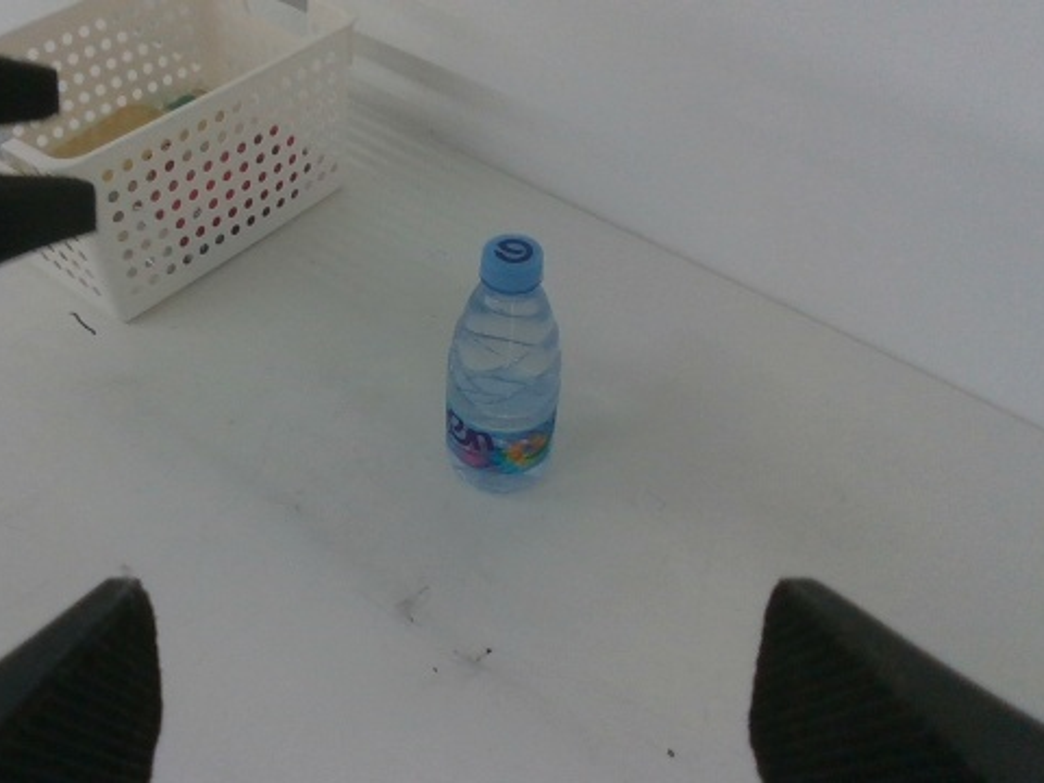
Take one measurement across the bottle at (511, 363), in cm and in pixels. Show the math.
Real size ≈ 6.0 cm
Edge pixels: (448, 359), (559, 366)
Apparent size = √((559 - 448)² + (366 - 359)²) = 111 px
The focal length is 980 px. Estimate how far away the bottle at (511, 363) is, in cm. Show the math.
Distance = focal length × real size / apparent size = 980 × 6.0 / 111 = 53.0 cm
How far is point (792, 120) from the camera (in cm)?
64.0
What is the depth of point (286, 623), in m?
0.537
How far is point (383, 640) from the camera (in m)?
0.530
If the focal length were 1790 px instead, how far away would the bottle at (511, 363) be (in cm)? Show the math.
Distance = focal length × real size / apparent size = 1790 × 6.0 / 111 = 96.8 cm
